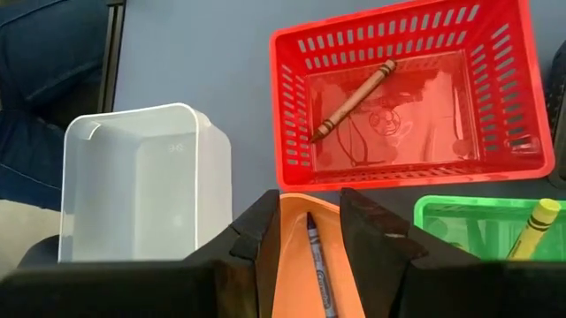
### Which of the yellow crayon at (546,208) and the green tray at (478,223) is the more distant one from the gripper's fingertips?
The green tray

### If the green tray at (478,223) stays put, which way does the orange tray at (297,303) go to reach it, right or left?
Right

### From where the camera sits, is the orange tray at (297,303) farther or closer than the yellow crayon at (546,208)?
Farther

### Judging by the image, which way, down or up, should the orange tray at (297,303) go to reach the green tray at (478,223)?
Up

